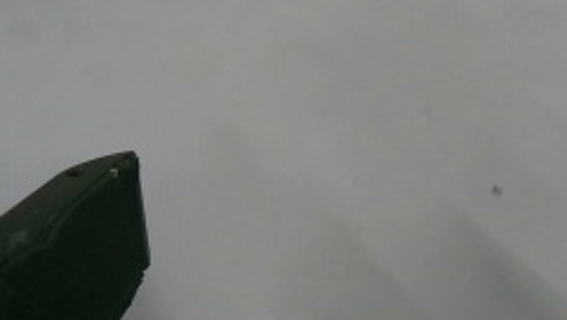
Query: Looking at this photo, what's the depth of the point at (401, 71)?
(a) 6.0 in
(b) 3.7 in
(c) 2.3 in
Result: a
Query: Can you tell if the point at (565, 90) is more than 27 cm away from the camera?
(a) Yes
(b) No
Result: b
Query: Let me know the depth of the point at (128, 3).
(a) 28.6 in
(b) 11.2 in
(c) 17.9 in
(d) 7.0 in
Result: d
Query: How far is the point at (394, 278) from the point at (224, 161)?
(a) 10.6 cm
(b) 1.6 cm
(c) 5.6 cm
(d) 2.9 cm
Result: c
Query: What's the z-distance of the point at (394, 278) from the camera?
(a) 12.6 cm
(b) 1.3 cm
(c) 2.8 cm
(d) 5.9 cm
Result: a
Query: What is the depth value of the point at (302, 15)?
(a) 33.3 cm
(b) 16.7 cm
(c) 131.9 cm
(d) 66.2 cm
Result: b
